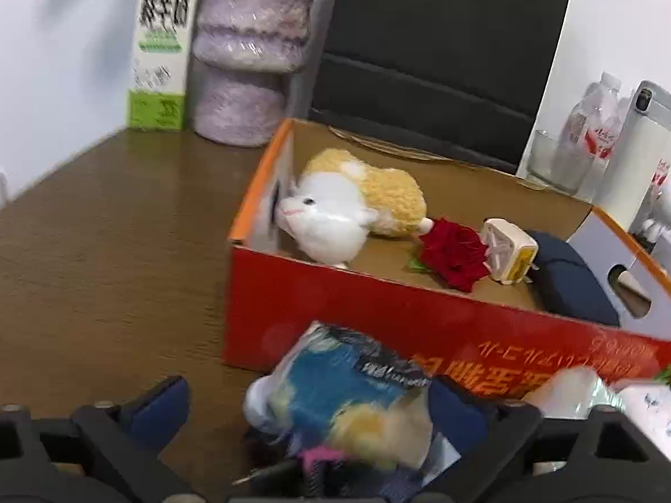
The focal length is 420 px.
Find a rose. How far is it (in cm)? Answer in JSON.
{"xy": [455, 252], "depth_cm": 30.9}
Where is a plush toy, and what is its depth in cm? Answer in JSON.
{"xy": [328, 216], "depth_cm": 27.0}
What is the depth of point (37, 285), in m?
0.229
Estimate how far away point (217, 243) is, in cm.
30.1
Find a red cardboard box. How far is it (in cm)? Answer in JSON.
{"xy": [492, 337], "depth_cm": 18.5}
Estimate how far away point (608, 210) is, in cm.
42.2
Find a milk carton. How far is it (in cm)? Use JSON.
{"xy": [166, 8], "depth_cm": 39.3}
